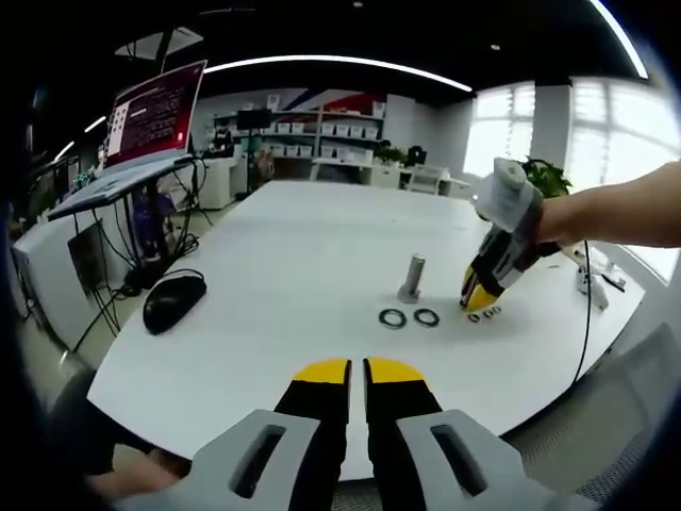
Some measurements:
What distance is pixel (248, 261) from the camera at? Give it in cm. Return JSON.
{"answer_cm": 36.1}

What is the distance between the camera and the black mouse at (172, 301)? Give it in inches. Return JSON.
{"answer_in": 8.3}

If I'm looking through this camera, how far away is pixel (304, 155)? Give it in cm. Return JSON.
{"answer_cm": 468.9}

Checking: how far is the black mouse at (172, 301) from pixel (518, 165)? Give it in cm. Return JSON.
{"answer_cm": 43.5}

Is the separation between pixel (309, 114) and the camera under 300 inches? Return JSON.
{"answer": true}

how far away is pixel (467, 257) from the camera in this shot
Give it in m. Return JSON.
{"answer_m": 0.479}

